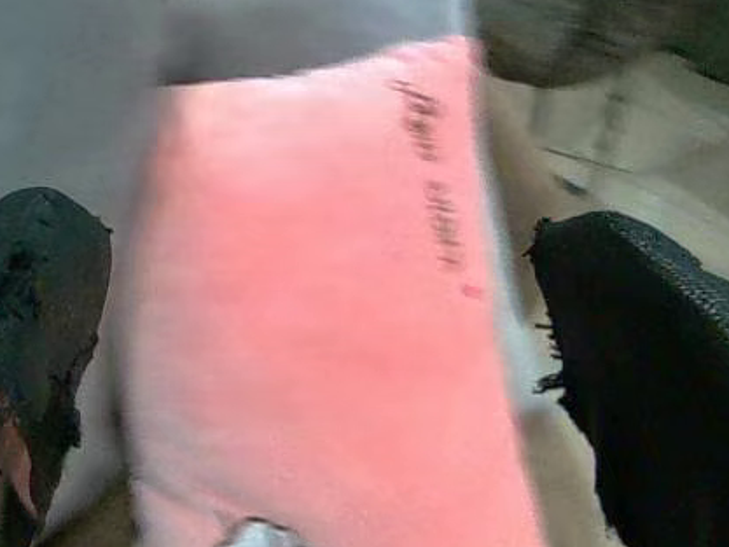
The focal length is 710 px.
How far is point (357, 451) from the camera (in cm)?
40.8
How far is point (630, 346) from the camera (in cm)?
7.9
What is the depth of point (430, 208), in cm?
44.6
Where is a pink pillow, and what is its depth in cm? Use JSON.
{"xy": [338, 278], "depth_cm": 42.1}
